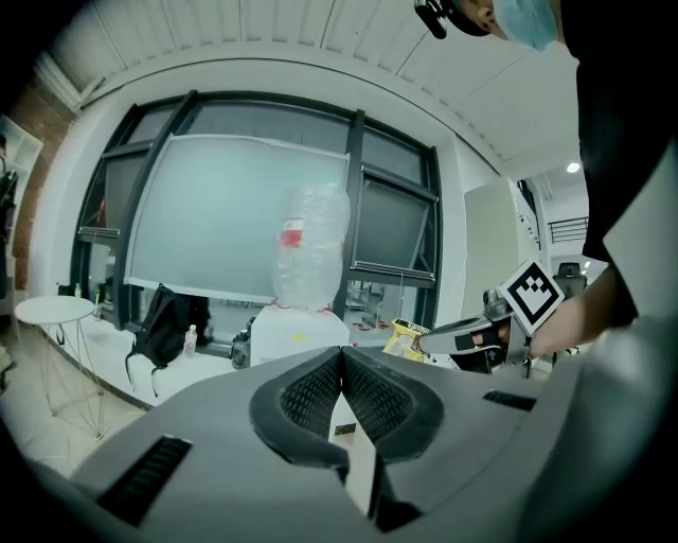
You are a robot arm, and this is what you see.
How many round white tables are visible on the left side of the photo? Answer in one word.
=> One
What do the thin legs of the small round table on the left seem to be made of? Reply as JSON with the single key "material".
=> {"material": "metal"}
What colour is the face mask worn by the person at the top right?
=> Light blue
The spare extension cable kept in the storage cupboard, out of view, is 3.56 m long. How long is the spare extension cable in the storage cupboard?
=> The spare extension cable is 3.56 m long.
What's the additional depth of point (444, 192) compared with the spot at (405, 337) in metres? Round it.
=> 1.18 m
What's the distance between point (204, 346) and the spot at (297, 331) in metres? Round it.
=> 0.97 m
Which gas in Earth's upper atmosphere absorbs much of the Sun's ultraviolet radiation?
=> Ozone absorbs much of the Sun's ultraviolet radiation.
